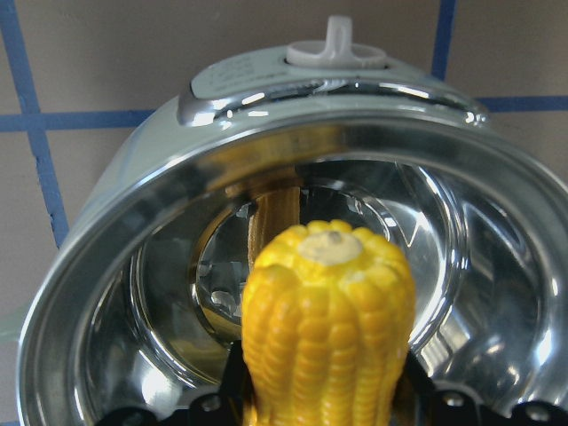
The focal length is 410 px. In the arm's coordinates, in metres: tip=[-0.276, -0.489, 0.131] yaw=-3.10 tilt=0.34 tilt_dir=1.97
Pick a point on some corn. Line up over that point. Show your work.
Corn: at (328, 297)
Where the gripper would land: (279, 218)
Gap right in the picture ≈ -0.004 m
Gap up in the picture ≈ 0.050 m (as if seen from straight overhead; perspective puts the point's pixel below the landing spot)
Picture right, in the arm's axes = (cos(yaw), sin(yaw)) = (cos(-3.10), sin(-3.10)) = (-0.999, -0.042)
Picture up, in the arm's axes = (-sin(yaw), cos(yaw)) = (0.042, -0.999)
Move = gap right × picture right + gap up × picture up = -0.004 × (-0.999, -0.042) + 0.050 × (0.042, -0.999) = (0.006, -0.050) m
Goal = tip + move = (-0.276, -0.489) + (0.006, -0.050) = (-0.270, -0.539) m
Distance to move = √(0.006² + (-0.050)²) = 0.050 m
Lined up to begin with (within 0.02 m)? 0.050 ≥ 0.02, so no
